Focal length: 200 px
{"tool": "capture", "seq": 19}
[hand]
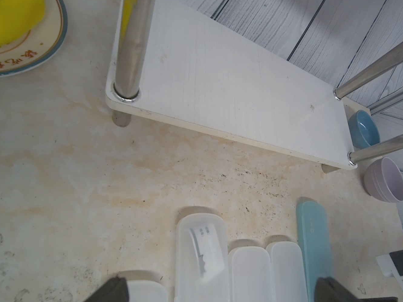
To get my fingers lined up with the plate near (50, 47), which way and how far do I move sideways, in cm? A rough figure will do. 20 centimetres left, approximately.
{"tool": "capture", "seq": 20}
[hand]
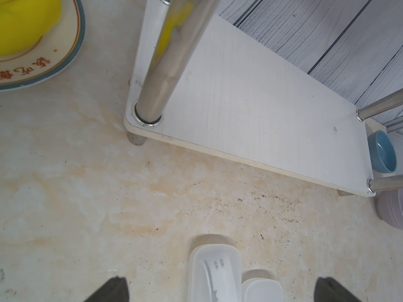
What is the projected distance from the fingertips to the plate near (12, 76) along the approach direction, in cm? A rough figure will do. I'd say 15 centimetres.
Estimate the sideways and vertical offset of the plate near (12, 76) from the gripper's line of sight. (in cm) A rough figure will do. It needs 20 centimetres left and 7 centimetres up.
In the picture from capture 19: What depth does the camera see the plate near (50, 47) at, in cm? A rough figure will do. 25 centimetres or so.
